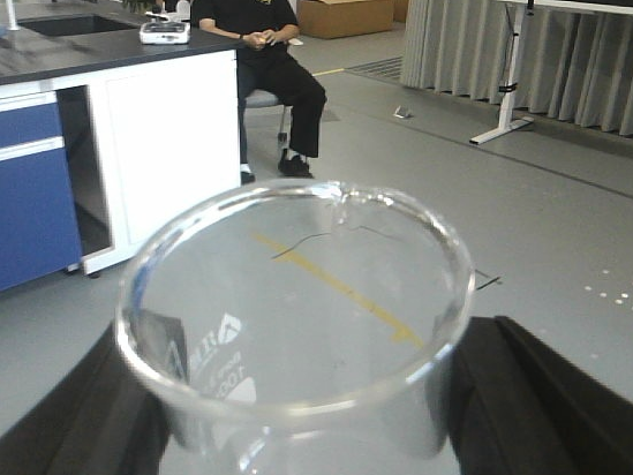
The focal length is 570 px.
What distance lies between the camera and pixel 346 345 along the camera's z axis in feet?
0.447

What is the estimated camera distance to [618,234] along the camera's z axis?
8.060 ft

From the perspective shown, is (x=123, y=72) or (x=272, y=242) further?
(x=123, y=72)

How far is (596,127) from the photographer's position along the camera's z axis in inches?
142.16

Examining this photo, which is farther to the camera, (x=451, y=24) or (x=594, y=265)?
(x=451, y=24)

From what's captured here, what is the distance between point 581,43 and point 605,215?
4.634 ft

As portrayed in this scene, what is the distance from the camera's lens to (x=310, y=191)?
0.123 m

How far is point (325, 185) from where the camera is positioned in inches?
5.08

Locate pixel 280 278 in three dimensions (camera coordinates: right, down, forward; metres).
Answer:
(-0.008, 0.009, 0.131)

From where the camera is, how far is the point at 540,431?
86mm

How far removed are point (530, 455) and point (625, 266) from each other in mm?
2441

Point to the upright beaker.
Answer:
(231,375)

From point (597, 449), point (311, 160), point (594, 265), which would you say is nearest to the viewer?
point (597, 449)

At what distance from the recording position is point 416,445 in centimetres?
9.9

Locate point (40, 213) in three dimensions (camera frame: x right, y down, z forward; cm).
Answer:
(-89.7, -7.8, 186.1)

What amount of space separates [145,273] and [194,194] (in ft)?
7.199

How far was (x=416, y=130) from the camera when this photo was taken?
11.817 feet

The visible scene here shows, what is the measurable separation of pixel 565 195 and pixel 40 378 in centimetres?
238.0
